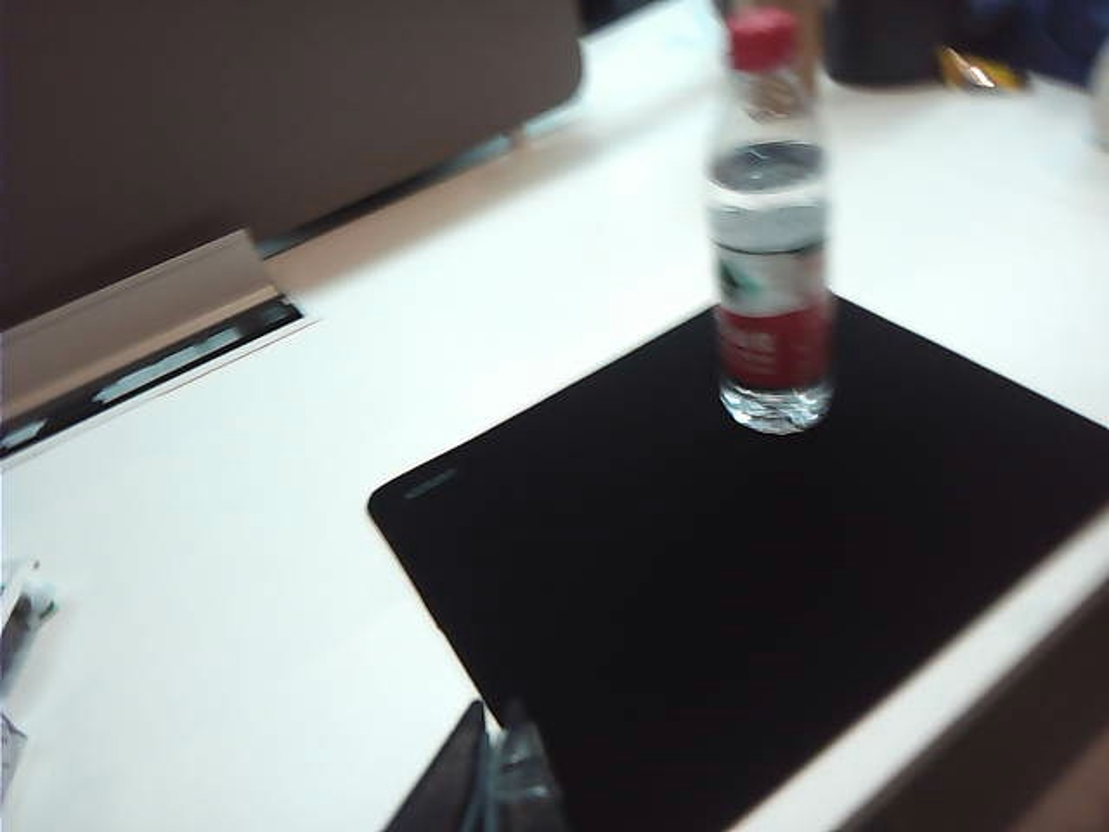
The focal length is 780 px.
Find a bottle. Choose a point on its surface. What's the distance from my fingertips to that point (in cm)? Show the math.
Where the fingertips would meet: pixel (492, 733), depth ≈ 9.5 cm
Bottle: pixel (768, 215), depth ≈ 39.0 cm
Forward = object depth − fingertip depth = 39.0 − 9.5 = 29.5 cm
Right of the fingertips ≈ 10.8 cm
Down from the fingertips ≈ -13.8 cm
Distance = √(forward² + right² + down²) = √(29.5² + 10.8² + (-13.8)²) = 34.3 cm
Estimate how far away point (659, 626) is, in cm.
39.3
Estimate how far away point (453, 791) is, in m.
0.080
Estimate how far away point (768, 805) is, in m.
0.326
